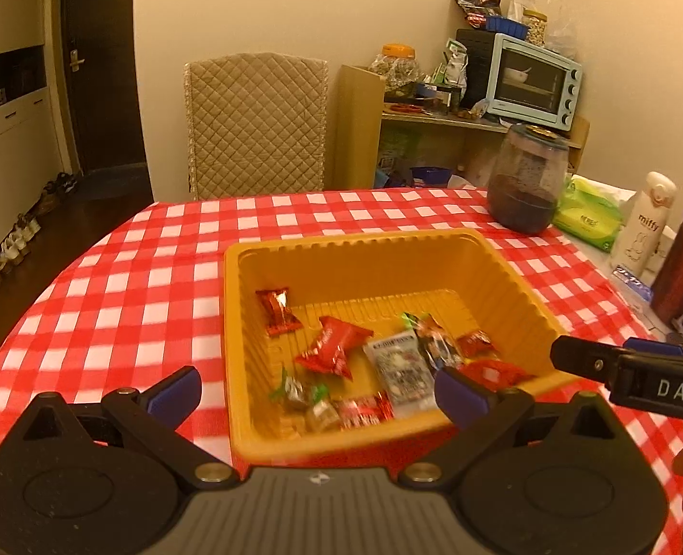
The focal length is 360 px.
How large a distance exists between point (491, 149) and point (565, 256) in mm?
917

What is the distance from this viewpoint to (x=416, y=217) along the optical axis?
21.32 inches

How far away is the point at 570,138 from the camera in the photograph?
3.838 feet

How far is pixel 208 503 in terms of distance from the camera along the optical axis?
0.048 metres

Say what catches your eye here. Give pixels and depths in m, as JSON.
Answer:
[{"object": "yellow tray", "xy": [352, 240], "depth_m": 0.353}, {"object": "snacks", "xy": [391, 358], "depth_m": 0.294}]

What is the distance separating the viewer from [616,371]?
132 millimetres

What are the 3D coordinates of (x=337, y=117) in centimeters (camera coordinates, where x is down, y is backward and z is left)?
(-60.3, -126.0, 0.9)

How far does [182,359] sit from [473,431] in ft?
0.923

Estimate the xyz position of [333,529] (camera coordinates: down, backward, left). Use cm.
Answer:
(3.9, -4.6, 0.1)

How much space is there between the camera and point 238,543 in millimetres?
41

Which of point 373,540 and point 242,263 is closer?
point 373,540

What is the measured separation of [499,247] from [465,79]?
3.048 ft

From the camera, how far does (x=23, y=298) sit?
1.312m

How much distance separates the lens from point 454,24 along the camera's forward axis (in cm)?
111.3

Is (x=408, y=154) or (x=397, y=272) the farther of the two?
(x=408, y=154)

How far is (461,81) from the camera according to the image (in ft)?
3.607

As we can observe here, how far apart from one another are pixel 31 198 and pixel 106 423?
2.794 metres

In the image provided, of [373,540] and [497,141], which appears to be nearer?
[373,540]
